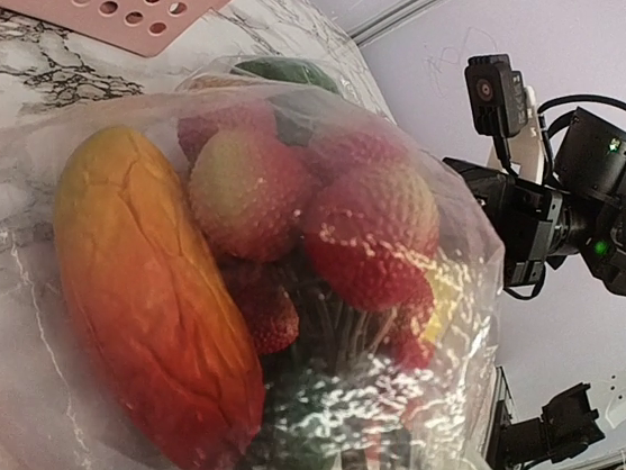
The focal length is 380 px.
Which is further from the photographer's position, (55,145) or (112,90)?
(112,90)

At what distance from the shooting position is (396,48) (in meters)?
0.70

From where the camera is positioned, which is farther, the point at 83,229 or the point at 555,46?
the point at 555,46

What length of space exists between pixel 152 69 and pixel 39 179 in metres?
0.10

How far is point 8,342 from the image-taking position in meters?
0.08

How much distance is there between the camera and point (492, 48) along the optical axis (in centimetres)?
60.6

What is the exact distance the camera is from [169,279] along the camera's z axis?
93mm

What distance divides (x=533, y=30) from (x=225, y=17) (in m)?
0.60

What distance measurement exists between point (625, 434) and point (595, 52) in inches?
29.47

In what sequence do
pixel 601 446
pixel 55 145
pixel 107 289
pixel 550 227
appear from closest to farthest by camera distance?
pixel 107 289, pixel 55 145, pixel 550 227, pixel 601 446

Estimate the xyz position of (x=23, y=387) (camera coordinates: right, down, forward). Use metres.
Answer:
(-0.085, 0.044, 0.083)

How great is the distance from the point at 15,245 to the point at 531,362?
760 millimetres

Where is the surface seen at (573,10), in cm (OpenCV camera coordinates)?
(49.4, -43.2, 51.7)

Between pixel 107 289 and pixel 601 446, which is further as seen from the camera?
pixel 601 446

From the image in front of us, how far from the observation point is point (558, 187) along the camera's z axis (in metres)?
0.25

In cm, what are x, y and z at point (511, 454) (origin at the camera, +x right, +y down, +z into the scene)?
(26.8, 30.1, 40.8)

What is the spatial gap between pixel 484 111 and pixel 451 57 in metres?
0.52

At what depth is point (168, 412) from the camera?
0.285 feet

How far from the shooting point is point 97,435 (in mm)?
95

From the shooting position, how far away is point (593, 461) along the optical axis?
526 mm

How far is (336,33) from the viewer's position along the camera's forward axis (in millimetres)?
592

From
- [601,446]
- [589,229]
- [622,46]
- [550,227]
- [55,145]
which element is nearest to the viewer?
[55,145]

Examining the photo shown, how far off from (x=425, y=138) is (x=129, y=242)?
672 millimetres
